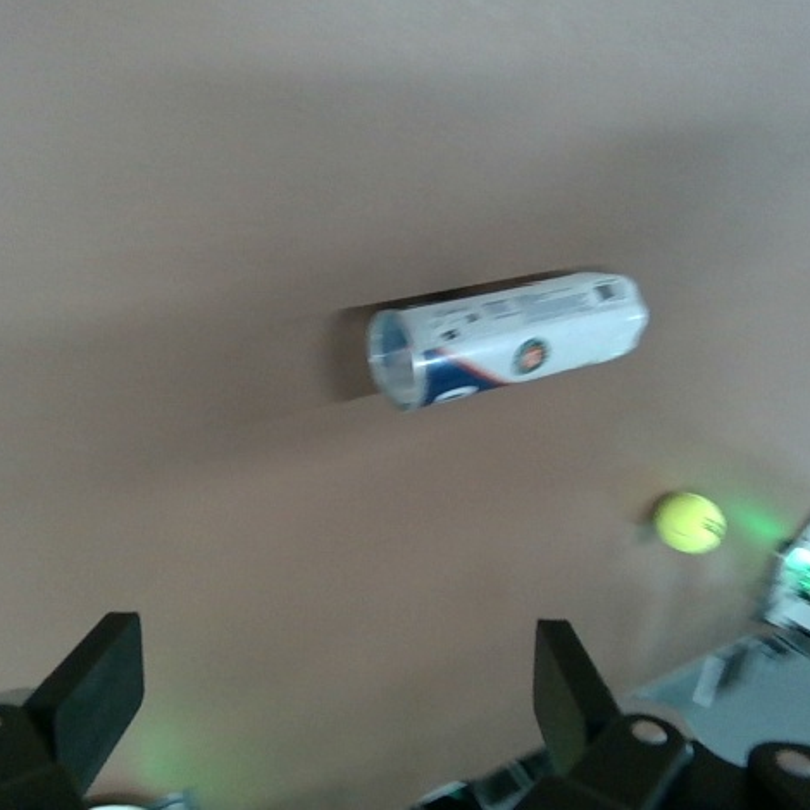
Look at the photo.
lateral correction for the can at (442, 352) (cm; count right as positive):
+5.1
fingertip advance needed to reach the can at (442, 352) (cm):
29.8
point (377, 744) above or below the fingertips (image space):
below
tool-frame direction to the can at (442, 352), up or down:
up
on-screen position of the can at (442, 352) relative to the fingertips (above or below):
above
